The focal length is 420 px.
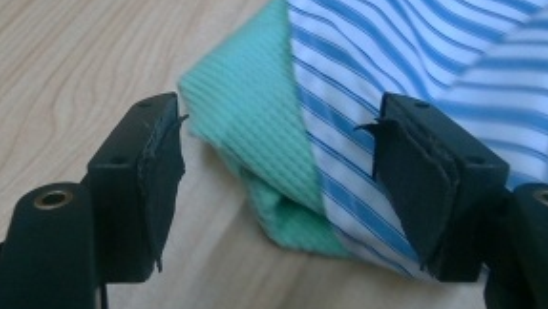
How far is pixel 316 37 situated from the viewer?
4.49 inches

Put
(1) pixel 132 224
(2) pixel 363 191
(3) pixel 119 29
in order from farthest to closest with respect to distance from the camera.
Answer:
(3) pixel 119 29 > (2) pixel 363 191 > (1) pixel 132 224

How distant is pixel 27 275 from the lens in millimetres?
55

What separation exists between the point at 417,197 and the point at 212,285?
0.219 ft

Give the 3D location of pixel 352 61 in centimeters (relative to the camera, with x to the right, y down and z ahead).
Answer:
(2.1, -2.5, 11.0)

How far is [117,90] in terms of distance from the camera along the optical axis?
0.151 meters

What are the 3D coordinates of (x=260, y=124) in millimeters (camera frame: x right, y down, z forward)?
(-4, -8, 105)

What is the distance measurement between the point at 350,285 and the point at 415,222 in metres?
0.043

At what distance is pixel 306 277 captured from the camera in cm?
12.3

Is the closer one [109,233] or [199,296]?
[109,233]

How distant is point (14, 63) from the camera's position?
0.158m

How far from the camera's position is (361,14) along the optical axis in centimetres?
12.0

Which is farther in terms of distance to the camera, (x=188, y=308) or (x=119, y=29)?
(x=119, y=29)

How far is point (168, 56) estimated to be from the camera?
0.158 meters

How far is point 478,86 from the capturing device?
11.1cm

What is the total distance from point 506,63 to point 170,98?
0.287ft

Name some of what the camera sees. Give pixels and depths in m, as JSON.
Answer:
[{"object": "green cloth", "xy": [247, 107], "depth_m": 0.107}, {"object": "striped cloth", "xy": [457, 8], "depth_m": 0.128}]

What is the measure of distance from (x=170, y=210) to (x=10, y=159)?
3.38 inches
